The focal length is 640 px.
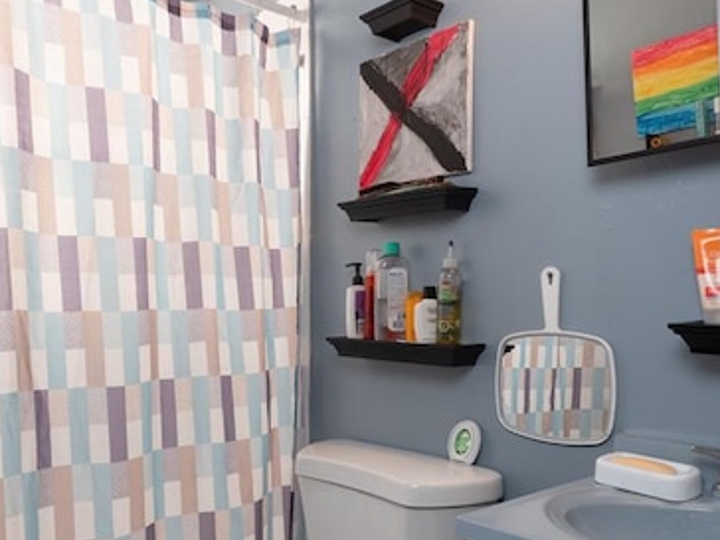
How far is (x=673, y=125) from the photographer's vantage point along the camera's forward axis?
1.19 m

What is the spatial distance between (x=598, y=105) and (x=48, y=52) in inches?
43.4

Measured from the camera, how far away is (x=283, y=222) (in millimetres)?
1751

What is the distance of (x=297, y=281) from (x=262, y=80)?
1.80 feet

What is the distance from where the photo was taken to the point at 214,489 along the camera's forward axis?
154cm

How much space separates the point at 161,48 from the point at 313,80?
489mm

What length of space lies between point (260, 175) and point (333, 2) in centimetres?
52

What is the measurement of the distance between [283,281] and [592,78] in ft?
2.84

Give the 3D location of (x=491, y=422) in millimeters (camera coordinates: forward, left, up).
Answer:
(1424, -278, -332)

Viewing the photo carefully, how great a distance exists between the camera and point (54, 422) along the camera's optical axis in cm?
128

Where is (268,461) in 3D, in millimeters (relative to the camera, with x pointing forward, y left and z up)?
(1670, 247, -514)

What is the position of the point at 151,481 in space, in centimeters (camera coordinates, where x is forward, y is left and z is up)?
(144, 49, -50)

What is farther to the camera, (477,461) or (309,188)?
(309,188)

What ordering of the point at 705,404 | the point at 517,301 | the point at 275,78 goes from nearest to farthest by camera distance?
the point at 705,404
the point at 517,301
the point at 275,78

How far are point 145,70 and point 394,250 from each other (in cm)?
72

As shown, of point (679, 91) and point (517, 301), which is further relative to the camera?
point (517, 301)

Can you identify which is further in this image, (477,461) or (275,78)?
(275,78)

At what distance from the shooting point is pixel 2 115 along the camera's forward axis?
4.08 feet

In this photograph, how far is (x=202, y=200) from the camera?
1572 mm

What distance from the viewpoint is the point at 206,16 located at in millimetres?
1607

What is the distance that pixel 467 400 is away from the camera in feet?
4.81

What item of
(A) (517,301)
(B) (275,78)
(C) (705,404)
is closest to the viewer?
(C) (705,404)

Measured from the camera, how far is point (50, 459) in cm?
127
